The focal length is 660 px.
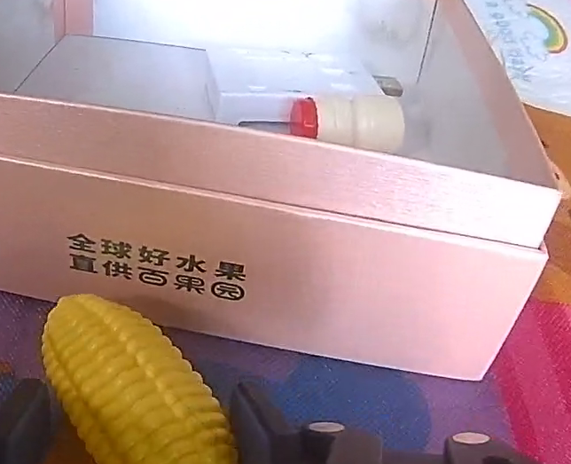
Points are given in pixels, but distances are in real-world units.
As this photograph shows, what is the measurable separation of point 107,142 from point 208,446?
7.5 cm

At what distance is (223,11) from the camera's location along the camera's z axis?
31.4cm

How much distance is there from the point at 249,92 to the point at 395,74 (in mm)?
98

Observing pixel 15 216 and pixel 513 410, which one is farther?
pixel 513 410

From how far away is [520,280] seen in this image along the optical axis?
165mm

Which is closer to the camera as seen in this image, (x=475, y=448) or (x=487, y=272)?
(x=475, y=448)

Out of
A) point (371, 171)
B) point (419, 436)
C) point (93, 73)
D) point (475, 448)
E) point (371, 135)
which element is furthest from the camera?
point (93, 73)

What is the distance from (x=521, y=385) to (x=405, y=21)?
0.639 ft

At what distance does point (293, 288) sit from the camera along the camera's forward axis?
17.1 centimetres

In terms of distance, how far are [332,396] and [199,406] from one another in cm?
6.8

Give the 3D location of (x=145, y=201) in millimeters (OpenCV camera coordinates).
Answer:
(-34, -7, 158)

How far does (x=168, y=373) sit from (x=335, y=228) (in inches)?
2.27

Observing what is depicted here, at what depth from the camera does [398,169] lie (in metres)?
0.151

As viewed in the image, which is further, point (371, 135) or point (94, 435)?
point (371, 135)

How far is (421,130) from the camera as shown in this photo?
303 millimetres

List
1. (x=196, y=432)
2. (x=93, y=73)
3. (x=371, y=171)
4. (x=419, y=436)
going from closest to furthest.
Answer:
1. (x=196, y=432)
2. (x=371, y=171)
3. (x=419, y=436)
4. (x=93, y=73)

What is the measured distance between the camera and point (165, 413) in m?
0.115

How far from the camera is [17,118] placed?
0.485 ft

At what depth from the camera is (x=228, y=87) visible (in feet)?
0.886

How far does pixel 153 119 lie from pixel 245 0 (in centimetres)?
18.6

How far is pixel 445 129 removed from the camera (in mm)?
267

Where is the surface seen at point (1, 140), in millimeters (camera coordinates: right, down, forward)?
(-69, -23, 151)

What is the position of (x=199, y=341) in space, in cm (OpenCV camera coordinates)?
(-2.4, 3.1, 18.5)
